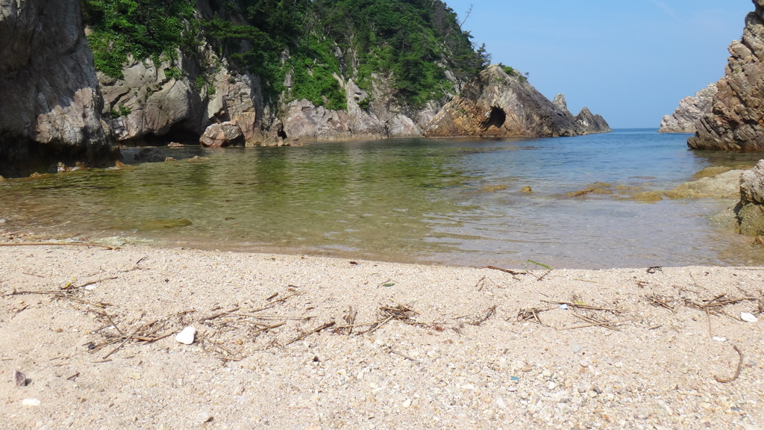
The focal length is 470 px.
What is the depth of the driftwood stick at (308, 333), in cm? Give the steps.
Edges: (285, 343), (335, 321)
Physical size ≈ 38.6 cm
Size in pixels = √((335 − 285)² + (343 − 321)²) = 55 px
Depth = focal length × physical size / size in pixels = 470 × 38.6 / 55 = 329.9 cm
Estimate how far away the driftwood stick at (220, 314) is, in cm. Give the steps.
Edges: (200, 321), (239, 307)
Physical size ≈ 31.9 cm
Size in pixels = √((239 − 200)² + (321 − 307)²) = 41 px
Depth = focal length × physical size / size in pixels = 470 × 31.9 / 41 = 365.7 cm
